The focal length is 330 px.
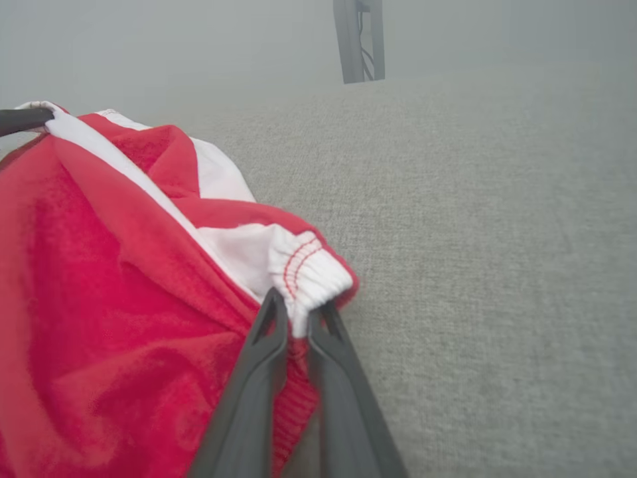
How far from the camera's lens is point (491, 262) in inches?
4.60

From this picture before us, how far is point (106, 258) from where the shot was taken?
0.439 feet

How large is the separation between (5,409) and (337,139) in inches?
7.62

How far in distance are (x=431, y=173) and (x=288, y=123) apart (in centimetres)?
11.8

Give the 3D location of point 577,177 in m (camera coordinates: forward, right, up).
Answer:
(0.142, 0.106, 0.025)

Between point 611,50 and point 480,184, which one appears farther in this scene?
point 611,50

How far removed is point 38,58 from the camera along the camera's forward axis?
0.65 meters

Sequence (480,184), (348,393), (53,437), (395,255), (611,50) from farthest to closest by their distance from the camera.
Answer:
(611,50) > (480,184) > (395,255) > (53,437) > (348,393)

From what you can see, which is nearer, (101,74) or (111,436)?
(111,436)

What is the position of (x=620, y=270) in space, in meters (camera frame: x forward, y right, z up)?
(0.107, 0.095, -0.010)

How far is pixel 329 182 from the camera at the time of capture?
0.17 meters

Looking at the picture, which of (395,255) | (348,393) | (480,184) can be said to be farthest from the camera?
(480,184)

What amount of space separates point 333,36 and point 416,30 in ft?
0.42

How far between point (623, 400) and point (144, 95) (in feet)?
2.66

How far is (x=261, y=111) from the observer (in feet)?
0.89

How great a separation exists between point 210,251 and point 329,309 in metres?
0.06

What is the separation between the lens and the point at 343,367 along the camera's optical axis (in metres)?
0.07

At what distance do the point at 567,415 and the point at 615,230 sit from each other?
0.241 feet

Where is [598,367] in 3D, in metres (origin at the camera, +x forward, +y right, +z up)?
(0.087, 0.074, -0.034)

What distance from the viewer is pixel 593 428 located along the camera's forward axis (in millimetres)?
77

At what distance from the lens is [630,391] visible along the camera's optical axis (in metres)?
0.08

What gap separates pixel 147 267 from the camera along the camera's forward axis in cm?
12.2

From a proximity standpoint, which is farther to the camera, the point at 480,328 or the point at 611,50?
the point at 611,50
